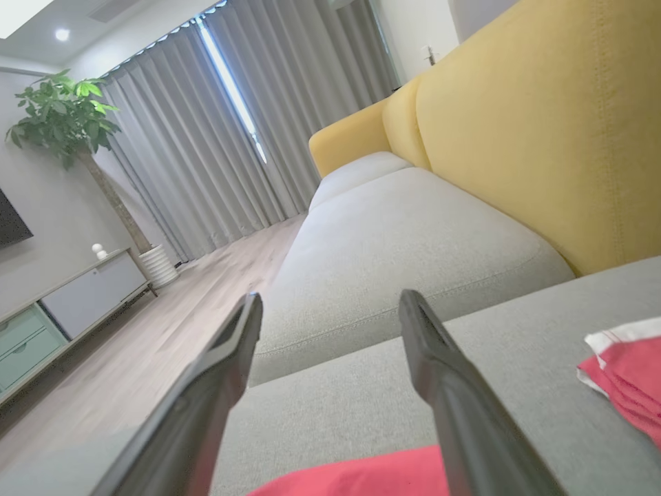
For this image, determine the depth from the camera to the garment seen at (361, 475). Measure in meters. roughly 0.201 m
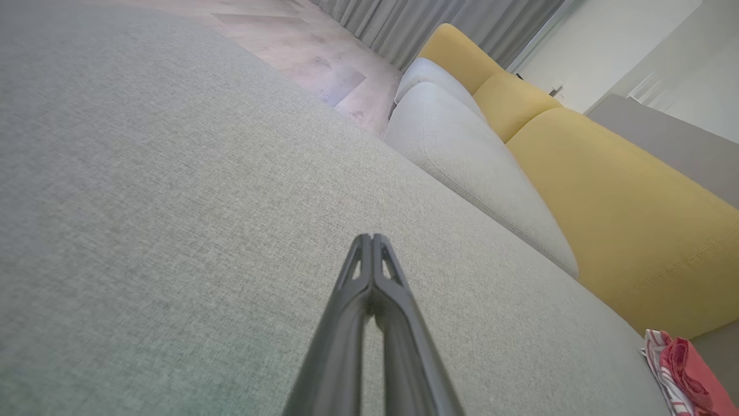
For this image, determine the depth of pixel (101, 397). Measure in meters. roughly 0.089 m
